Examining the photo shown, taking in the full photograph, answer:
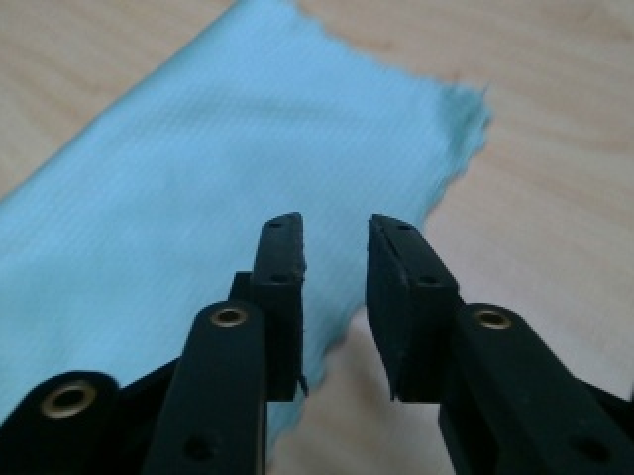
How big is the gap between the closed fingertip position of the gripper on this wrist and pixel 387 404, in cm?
4.1

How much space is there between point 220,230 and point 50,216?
0.061 m

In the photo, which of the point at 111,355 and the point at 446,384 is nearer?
the point at 446,384

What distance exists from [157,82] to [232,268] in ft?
0.321

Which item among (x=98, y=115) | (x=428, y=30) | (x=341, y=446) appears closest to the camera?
(x=341, y=446)

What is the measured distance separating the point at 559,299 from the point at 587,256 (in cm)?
1.9

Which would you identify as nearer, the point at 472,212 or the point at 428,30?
the point at 472,212

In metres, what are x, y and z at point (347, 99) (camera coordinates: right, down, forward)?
(0.012, -0.055, 0.174)

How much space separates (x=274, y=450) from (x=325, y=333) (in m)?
0.034

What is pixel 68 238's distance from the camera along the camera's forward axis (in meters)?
0.143

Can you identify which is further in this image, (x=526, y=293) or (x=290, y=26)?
(x=290, y=26)

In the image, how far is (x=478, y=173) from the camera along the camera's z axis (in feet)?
0.504

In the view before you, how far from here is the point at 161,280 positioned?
0.134m

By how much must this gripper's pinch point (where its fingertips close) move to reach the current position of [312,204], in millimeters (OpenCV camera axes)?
(-6, -18, 36)

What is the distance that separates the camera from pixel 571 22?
0.192m

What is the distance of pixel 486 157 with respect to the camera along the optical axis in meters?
0.157

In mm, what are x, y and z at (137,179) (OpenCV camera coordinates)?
(-66, -21, 155)

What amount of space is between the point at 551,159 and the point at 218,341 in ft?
0.464

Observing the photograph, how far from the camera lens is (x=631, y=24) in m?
0.190

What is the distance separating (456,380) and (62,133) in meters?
0.174

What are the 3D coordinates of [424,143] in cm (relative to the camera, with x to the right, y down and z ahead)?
(4.0, -3.5, 16.1)

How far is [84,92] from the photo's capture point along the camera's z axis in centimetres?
18.2

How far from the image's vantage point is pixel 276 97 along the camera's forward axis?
176mm

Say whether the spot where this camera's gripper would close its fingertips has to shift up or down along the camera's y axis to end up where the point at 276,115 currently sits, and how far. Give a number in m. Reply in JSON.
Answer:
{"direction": "up", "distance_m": 0.055}

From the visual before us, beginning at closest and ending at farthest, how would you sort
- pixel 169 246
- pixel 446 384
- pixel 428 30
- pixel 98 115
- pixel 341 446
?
pixel 446 384 → pixel 341 446 → pixel 169 246 → pixel 98 115 → pixel 428 30

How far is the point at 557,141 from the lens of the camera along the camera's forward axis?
159 mm

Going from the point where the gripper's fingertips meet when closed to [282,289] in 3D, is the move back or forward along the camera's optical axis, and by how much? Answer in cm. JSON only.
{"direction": "back", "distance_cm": 4.0}
